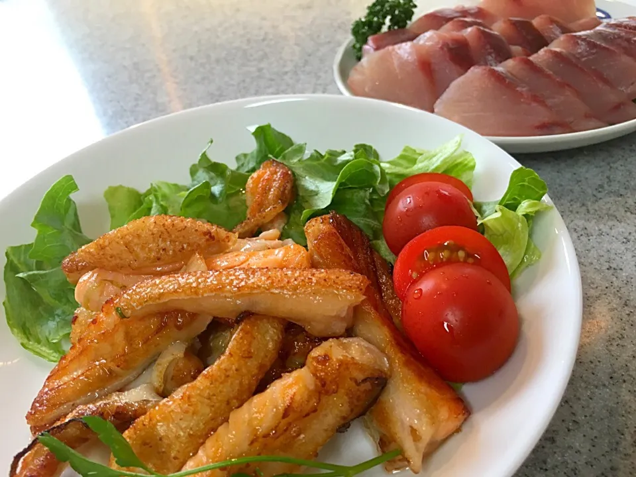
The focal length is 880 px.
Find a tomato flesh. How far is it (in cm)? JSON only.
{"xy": [462, 321], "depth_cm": 22.7}
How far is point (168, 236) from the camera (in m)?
0.259
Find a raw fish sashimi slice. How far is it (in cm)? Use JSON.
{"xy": [498, 105], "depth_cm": 33.9}
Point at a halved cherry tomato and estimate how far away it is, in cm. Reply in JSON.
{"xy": [446, 254], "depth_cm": 24.4}
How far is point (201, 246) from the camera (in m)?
0.259
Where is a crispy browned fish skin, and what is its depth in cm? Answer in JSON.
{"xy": [250, 294], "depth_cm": 23.1}
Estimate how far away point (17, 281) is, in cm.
28.5
